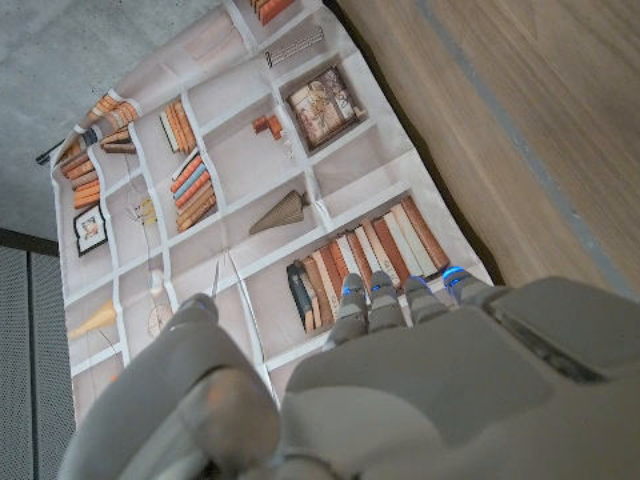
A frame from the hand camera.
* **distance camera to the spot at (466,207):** 0.47 m
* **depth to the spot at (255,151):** 0.65 m
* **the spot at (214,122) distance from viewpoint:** 0.68 m
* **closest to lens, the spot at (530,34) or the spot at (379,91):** the spot at (530,34)
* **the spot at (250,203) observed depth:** 0.62 m
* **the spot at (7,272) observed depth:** 1.12 m
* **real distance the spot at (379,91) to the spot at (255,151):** 0.28 m
